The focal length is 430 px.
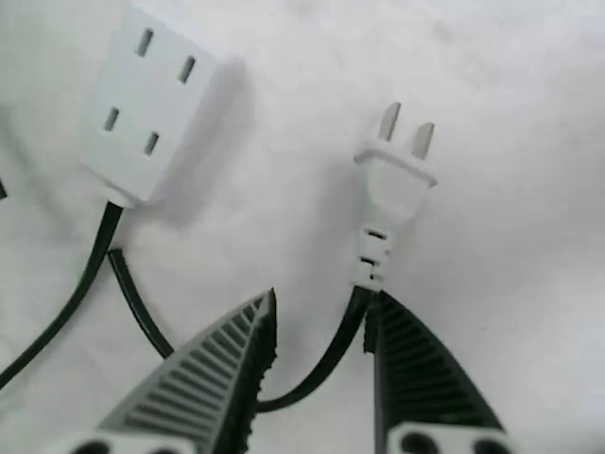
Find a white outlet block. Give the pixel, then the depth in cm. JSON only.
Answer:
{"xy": [143, 105], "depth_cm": 11.6}

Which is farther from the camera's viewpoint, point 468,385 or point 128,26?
point 128,26

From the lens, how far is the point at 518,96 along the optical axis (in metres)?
0.13

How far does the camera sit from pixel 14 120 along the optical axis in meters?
0.14

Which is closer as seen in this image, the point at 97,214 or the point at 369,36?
the point at 369,36

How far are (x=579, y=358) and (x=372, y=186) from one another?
0.318 feet

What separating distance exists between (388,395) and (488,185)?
0.08 metres

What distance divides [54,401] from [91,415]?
0.02 m

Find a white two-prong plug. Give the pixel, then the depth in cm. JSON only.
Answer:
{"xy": [395, 175], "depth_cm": 12.7}

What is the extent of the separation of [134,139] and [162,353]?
0.08m

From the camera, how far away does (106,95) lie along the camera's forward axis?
117 mm

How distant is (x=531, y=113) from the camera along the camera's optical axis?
12.7cm

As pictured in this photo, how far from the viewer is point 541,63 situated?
12.4 cm

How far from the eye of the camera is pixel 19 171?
0.14m

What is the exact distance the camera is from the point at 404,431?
0.249 ft

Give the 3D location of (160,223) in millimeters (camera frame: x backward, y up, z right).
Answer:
(-147, 1, -49)

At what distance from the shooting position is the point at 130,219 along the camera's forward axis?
0.15 meters

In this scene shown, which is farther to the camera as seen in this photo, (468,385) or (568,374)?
(568,374)

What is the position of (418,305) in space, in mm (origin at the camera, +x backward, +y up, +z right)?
(-148, -27, 40)
